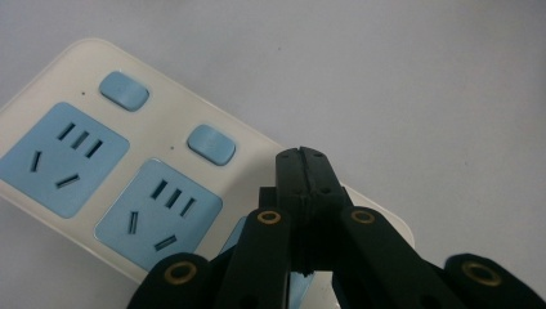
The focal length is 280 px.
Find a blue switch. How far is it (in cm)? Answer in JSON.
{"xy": [120, 88], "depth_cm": 11.4}
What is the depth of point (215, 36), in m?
0.160
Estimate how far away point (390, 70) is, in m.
0.170
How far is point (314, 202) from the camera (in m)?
0.078
